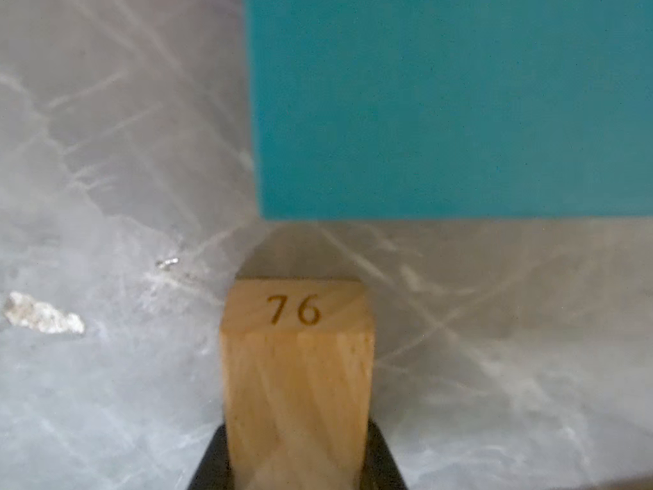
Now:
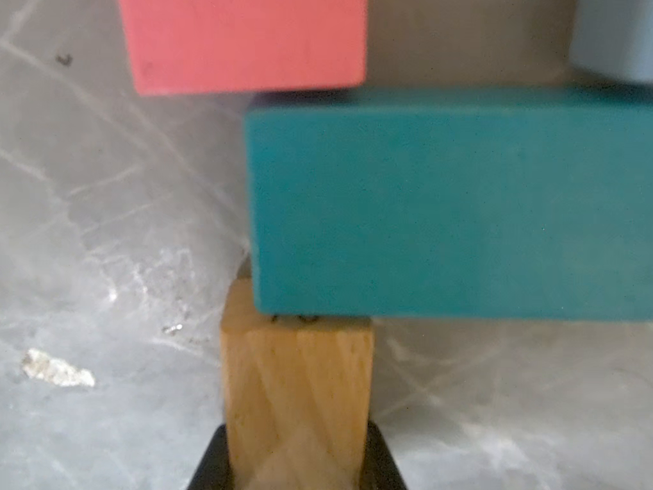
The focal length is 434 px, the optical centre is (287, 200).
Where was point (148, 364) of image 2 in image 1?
[141, 305]
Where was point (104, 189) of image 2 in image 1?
[87, 100]
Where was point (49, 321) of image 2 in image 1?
[32, 259]
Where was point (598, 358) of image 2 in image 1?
[628, 282]
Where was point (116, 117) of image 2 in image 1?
[99, 12]
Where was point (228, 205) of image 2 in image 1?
[225, 114]
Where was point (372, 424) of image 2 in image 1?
on the gripper
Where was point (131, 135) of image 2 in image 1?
[115, 33]
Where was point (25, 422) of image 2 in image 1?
[10, 377]
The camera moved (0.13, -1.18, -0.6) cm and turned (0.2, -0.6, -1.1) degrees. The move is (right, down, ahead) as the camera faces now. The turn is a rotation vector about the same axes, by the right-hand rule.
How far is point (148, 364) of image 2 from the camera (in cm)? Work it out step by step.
Match in image 1: (141, 305)
Lens distortion: small, but non-square pixels can throw off triangulation
Estimated depth ≈ 8.0 cm
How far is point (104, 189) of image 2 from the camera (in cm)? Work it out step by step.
Match in image 1: (87, 100)
Lens distortion: small
Corrected for the turn = (87, 100) rotated by (-0.2, 0.6, 1.1) degrees = (95, 98)
Shift in y = 98 - 189 = -91 px
Pixels from centre = 98 - 200 = -102 px
Depth = (focal length * move down - pixels from centre * move ahead) / shift = (434 * (-1.18) - (-102) * (-0.6)) / (-91) = (-512.12 - 61.2) / (-91) = -573.32 / (-91) = 6.3 cm
